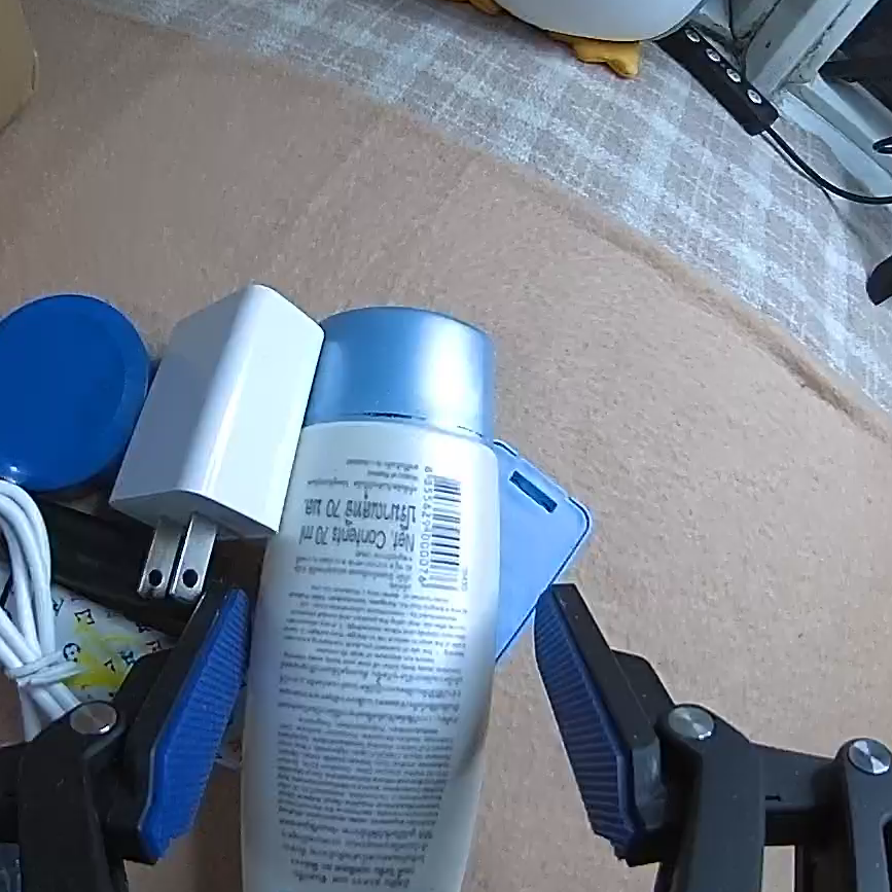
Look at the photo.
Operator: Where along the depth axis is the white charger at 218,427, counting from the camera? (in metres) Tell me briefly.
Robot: From the lens, the white charger at 218,427 is about 0.112 m away.
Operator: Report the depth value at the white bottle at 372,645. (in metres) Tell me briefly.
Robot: Relative to the camera, the white bottle at 372,645 sits at a depth of 0.107 m.
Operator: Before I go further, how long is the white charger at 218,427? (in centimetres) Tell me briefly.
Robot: Along its longest axis, the white charger at 218,427 measures 6.6 cm.
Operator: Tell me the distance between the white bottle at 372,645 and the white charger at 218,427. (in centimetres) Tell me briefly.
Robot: From the white bottle at 372,645 to the white charger at 218,427 it is 4.8 cm.
